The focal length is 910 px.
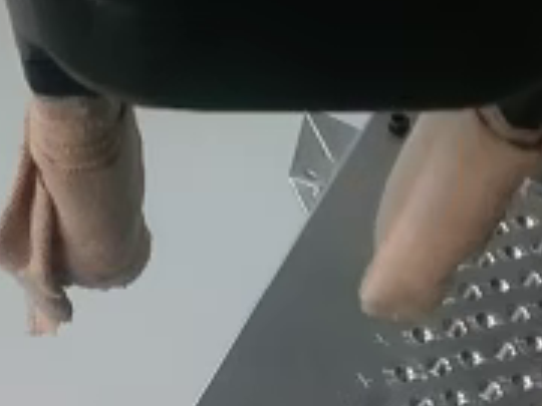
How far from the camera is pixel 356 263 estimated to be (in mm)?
384

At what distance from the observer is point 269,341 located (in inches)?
13.88

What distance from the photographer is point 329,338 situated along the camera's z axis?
1.173ft

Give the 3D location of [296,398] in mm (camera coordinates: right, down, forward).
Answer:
(9, 72, 339)

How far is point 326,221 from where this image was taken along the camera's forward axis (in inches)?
15.58

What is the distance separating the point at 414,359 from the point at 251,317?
0.211ft

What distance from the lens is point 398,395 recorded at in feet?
1.132

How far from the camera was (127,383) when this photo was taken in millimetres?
345

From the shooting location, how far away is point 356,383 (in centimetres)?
34.7

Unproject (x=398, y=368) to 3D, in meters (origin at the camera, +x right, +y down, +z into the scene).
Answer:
(0.049, 0.063, 0.354)

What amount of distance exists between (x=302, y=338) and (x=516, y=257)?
4.17 inches

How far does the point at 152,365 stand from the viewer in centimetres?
35.0

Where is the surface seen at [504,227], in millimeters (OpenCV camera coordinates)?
(102, 11, 409)

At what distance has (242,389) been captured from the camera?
1.107 ft
